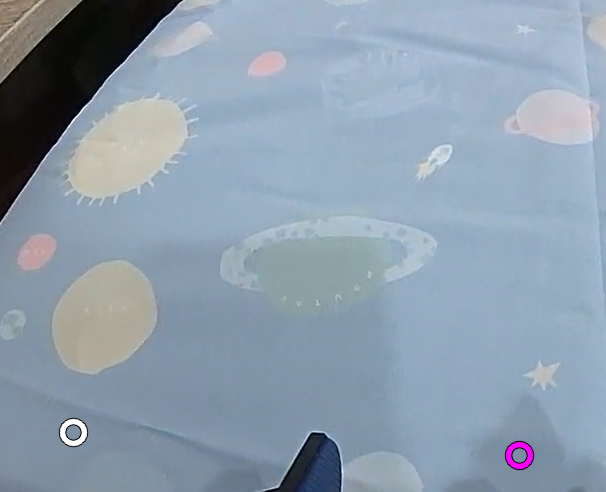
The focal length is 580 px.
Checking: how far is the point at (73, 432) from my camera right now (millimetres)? Around 181 mm.
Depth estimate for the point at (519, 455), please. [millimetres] Around 143 mm.
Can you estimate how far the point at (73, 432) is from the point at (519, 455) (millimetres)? Around 146 mm.
